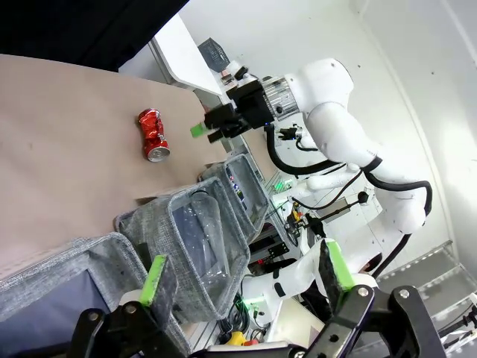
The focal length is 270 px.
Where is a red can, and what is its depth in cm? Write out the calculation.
Location: (156, 147)
Opposite edges: (144, 137), (163, 132)
Size in pixels = √((163 - 144)² + (137 - 132)²) = 20 px
Real size ≈ 4.5 cm
Distance = focal length × real size / size in pixels = 270 × 4.5 / 20 = 60.8 cm
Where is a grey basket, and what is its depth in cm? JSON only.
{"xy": [150, 225], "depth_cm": 39.4}
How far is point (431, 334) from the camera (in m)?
0.062
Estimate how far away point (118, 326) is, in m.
0.083
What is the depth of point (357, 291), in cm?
9.0
